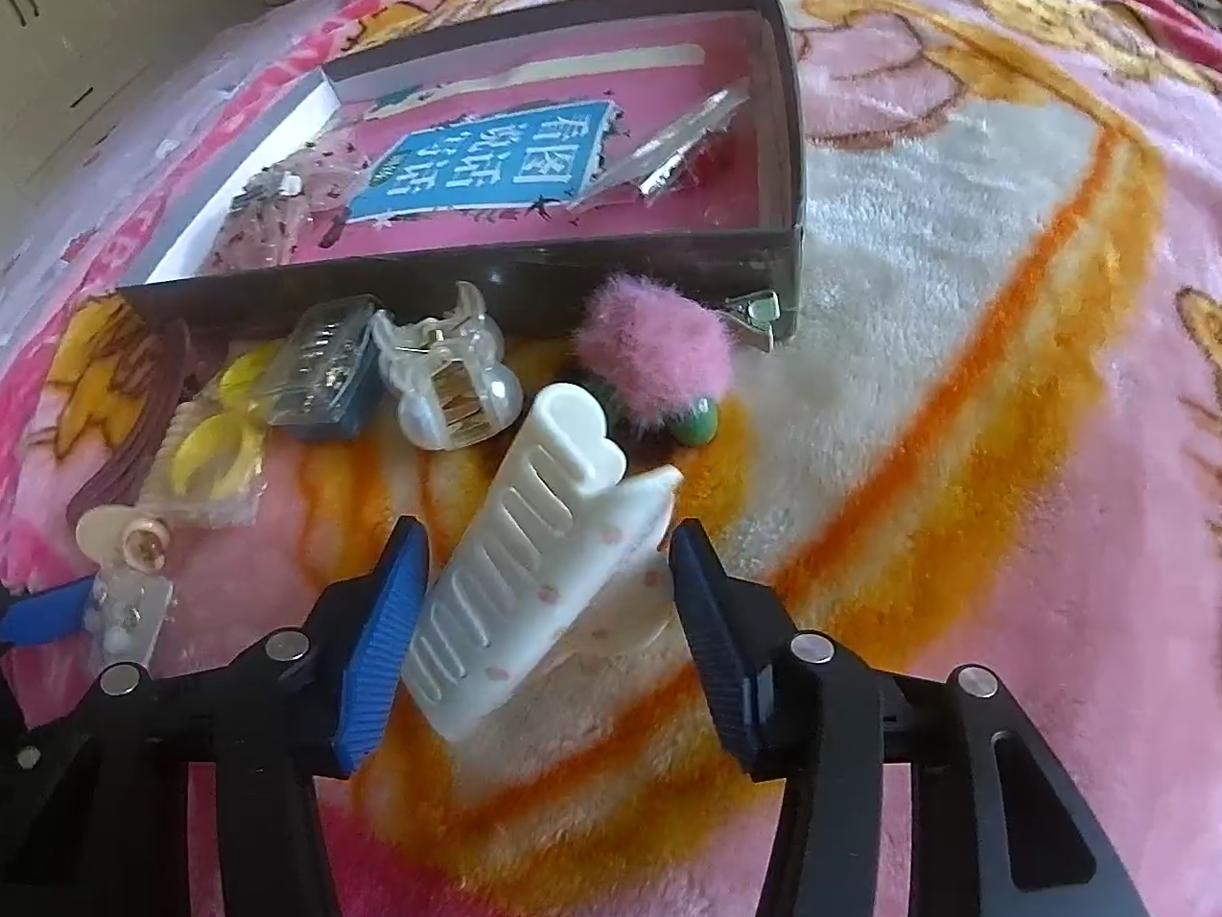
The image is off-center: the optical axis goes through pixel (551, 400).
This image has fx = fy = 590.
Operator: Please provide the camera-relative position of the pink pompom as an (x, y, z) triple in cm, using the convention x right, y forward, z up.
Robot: (2.3, 13.4, 1.1)
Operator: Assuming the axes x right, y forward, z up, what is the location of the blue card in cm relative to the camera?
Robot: (-1.0, 24.3, 10.0)
